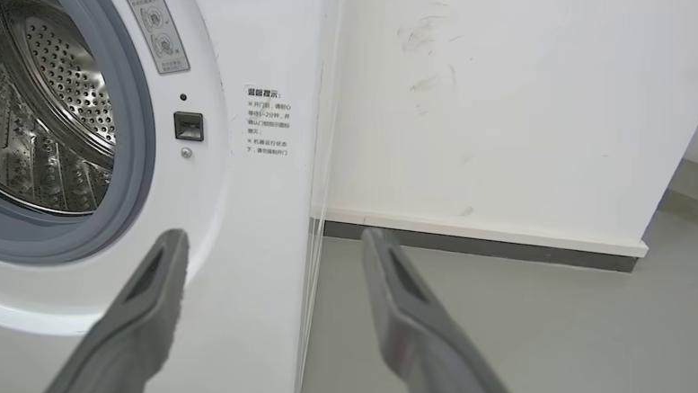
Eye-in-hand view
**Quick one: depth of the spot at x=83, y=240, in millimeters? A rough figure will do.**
383 mm

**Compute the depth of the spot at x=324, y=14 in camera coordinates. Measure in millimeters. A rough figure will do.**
274 mm

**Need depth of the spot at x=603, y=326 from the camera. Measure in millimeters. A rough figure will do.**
911 mm

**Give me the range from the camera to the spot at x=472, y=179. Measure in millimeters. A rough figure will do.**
981 mm

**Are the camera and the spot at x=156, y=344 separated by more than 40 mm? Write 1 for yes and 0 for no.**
1

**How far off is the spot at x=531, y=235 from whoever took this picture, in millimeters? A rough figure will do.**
1029 mm

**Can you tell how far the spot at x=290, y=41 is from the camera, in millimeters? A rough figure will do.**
279 mm

